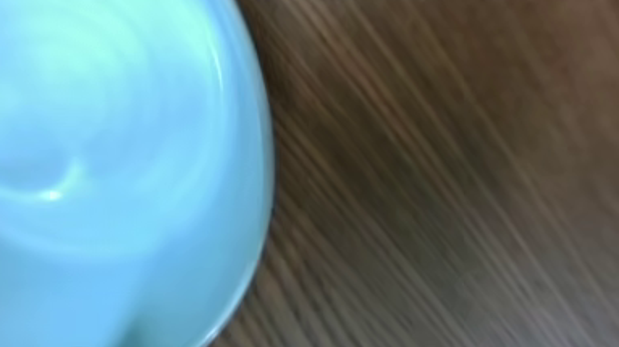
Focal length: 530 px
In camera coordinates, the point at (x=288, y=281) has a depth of 0.152 meters.
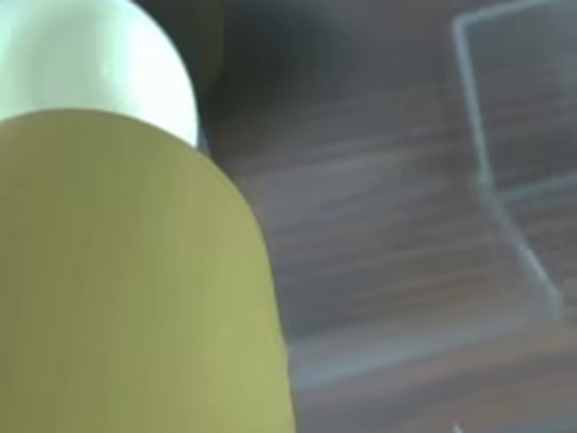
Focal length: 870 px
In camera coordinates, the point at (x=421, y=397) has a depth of 0.373 meters.
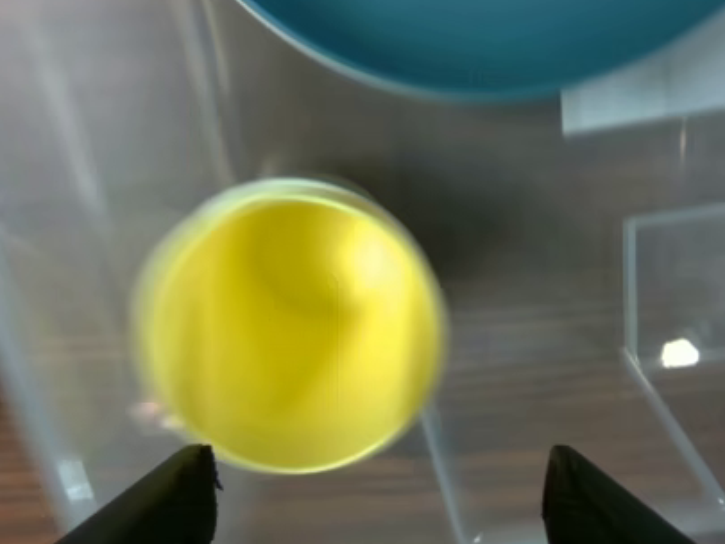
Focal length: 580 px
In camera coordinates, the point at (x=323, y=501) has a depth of 0.301 meters.
